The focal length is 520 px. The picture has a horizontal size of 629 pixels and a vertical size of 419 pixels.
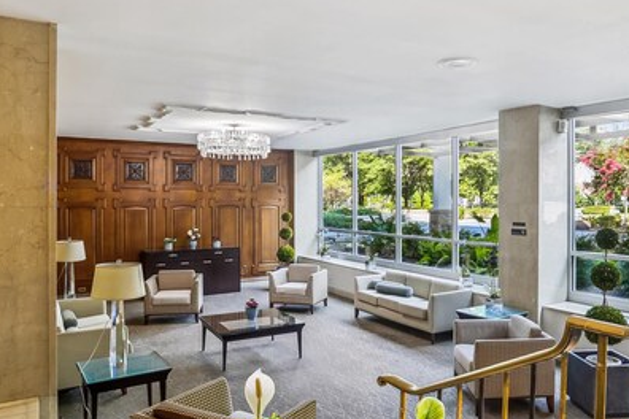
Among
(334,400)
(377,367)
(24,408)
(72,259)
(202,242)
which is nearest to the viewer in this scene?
(24,408)

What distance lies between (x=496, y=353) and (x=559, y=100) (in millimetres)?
2872

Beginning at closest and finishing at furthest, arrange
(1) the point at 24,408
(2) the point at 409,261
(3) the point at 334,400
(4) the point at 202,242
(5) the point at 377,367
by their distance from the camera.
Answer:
1. (1) the point at 24,408
2. (3) the point at 334,400
3. (5) the point at 377,367
4. (2) the point at 409,261
5. (4) the point at 202,242

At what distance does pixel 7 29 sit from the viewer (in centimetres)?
320

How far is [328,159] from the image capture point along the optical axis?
11037mm

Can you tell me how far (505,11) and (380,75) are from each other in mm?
1709

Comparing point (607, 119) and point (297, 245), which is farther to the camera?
point (297, 245)

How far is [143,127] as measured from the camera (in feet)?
25.4

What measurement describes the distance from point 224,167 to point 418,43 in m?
7.34

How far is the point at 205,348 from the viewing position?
6.22 metres

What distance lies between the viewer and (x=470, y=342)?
15.4 ft

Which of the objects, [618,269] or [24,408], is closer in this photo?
[24,408]

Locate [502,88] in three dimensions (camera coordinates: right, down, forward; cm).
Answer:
(179, -115, 480)

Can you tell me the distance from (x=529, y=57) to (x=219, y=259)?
7.18 metres

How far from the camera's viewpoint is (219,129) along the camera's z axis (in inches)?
294

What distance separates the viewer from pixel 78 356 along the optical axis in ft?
15.5

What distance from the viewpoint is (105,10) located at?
312 centimetres

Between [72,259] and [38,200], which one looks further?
[72,259]

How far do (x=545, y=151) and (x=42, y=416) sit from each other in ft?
16.8

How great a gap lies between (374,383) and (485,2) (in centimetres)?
353

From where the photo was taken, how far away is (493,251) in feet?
22.4

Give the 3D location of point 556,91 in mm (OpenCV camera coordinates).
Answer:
(2342, -1142, 4844)

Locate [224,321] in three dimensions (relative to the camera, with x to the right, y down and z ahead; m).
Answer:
(-0.99, 1.27, 6.01)
